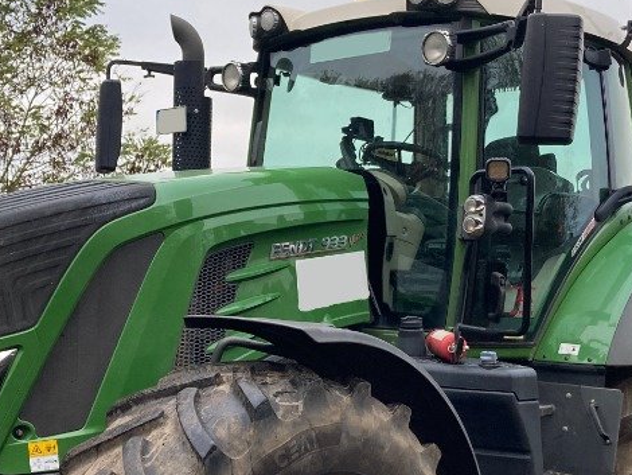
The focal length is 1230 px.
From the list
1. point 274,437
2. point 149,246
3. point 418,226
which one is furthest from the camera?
point 418,226

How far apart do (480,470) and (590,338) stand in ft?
2.38

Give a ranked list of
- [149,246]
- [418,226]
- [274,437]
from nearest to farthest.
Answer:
[274,437]
[149,246]
[418,226]

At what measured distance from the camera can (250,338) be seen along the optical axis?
379cm

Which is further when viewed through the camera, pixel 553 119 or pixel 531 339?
pixel 531 339

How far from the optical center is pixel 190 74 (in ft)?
16.8

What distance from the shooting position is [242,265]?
3890mm

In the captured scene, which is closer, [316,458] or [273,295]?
[316,458]

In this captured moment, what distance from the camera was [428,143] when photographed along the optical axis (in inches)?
179

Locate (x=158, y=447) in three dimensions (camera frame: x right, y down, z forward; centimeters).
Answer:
(-39, 51, 298)

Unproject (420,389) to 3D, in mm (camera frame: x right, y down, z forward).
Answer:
(309, 451, 3618)

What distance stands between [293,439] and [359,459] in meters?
0.26

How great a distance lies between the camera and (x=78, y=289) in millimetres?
3514

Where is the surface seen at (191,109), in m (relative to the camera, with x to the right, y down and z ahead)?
(-0.52, -0.53, 5.12)

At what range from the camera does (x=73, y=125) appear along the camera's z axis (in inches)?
544

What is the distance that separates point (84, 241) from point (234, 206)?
1.78 feet

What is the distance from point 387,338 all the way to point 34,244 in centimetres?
143

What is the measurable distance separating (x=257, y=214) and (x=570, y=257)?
148cm

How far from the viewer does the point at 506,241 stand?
4.61m

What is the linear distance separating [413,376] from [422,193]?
1.16 meters

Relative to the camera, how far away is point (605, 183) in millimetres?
5122

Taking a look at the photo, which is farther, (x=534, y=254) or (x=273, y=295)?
(x=534, y=254)

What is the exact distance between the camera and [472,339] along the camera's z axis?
14.9 ft
